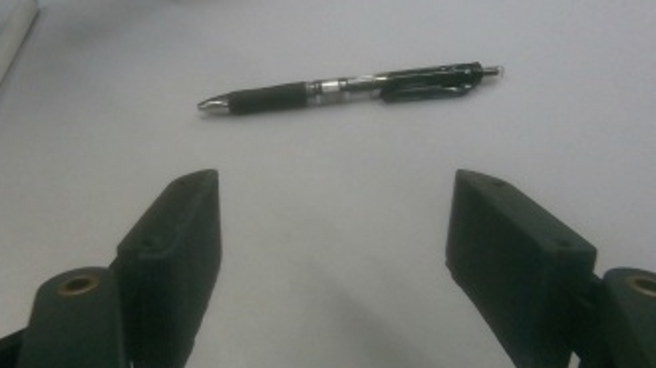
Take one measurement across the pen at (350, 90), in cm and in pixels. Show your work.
Physical size ≈ 15.2 cm
Edges: (199, 106), (498, 76)
Size in pixels = sqrt((498 - 199)^2 + (106 - 76)^2) = 301 px
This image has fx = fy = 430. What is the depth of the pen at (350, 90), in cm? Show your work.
Distance = focal length * physical size / size in pixels = 430 * 15.2 / 301 = 21.7 cm
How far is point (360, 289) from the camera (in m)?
0.151
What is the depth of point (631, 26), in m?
0.233
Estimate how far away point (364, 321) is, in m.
0.144
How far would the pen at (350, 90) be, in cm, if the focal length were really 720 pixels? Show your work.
Distance = focal length * physical size / size in pixels = 720 * 15.2 / 301 = 36.4 cm
